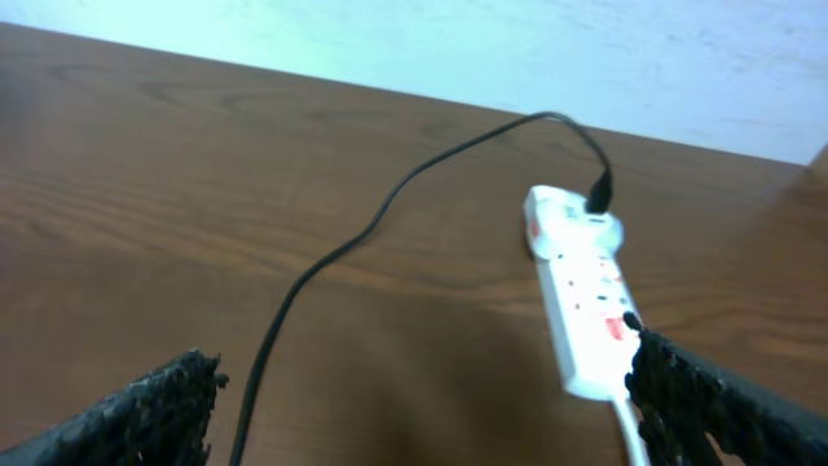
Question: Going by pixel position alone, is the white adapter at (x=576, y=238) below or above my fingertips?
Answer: Above.

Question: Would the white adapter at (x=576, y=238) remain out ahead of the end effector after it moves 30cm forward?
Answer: No.

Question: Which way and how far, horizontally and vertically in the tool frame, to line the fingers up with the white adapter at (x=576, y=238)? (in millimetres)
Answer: 127mm to the right, 69mm down.

